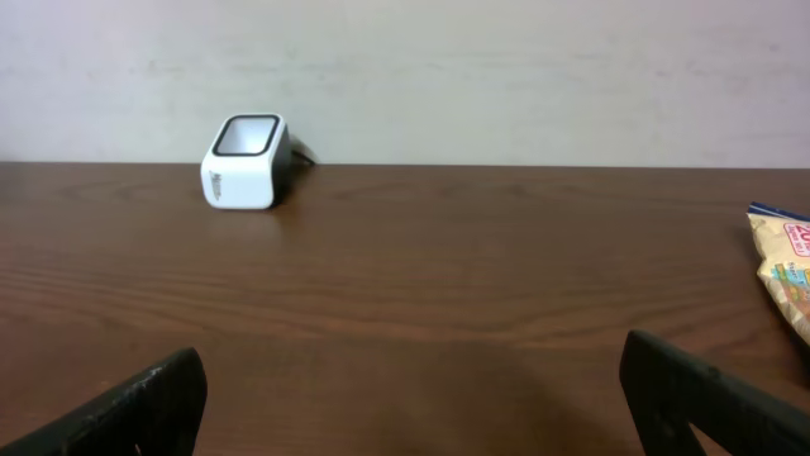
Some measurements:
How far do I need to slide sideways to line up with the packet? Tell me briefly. Roughly 347 mm right for the packet.
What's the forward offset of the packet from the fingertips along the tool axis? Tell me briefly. Estimated 271 mm.
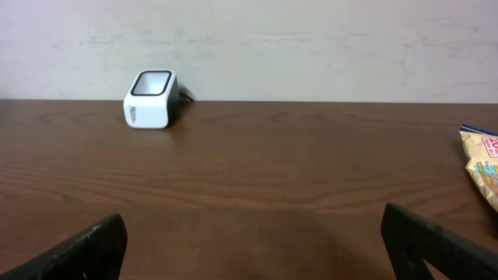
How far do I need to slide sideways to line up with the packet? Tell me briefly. Roughly 347 mm right for the packet.
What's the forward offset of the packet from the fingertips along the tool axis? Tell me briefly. Estimated 271 mm.
